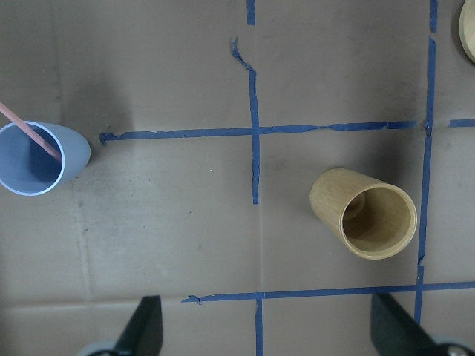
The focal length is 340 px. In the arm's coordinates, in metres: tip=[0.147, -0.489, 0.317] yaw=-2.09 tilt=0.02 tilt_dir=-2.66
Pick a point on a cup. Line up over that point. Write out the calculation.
Cup: at (37, 159)
Where the gripper would land: (244, 196)
Offset right in the image ≈ -0.257 m
Offset up in the image ≈ 0.058 m
Image right, in the arm's axes = (cos(yaw), sin(yaw)) = (cos(-2.09), sin(-2.09)) = (-0.496, -0.868)
Image up, in the arm's axes = (-sin(yaw), cos(yaw)) = (0.868, -0.496)
Move = offset right × image right + offset up × image up = -0.257 × (-0.496, -0.868) + 0.058 × (0.868, -0.496) = (0.178, 0.194) m
Target = tip + move = (0.147, -0.489) + (0.178, 0.194) = (0.325, -0.295) m
Length of the move = √(0.178² + 0.194²) = 0.263 m
Lined up before moving (within 0.02 m)? 0.263 ≥ 0.02, so no
